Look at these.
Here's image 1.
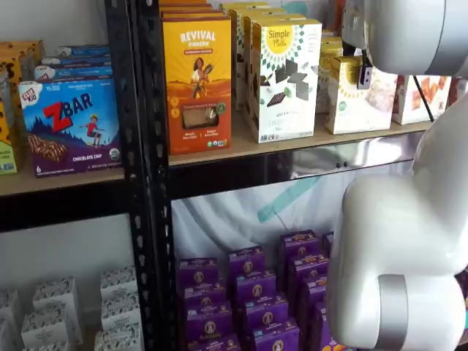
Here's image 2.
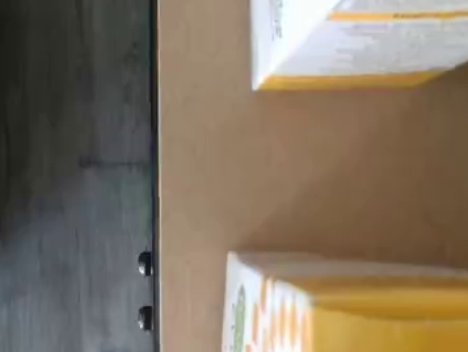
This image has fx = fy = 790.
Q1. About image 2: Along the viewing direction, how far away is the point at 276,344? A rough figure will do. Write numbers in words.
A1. five inches

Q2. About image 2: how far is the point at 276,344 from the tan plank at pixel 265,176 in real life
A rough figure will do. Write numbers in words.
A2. four inches

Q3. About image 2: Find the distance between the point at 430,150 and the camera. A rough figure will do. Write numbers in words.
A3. ten inches

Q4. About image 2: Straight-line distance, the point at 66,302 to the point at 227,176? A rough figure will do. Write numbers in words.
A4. twenty-nine inches

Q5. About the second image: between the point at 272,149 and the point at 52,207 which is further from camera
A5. the point at 52,207

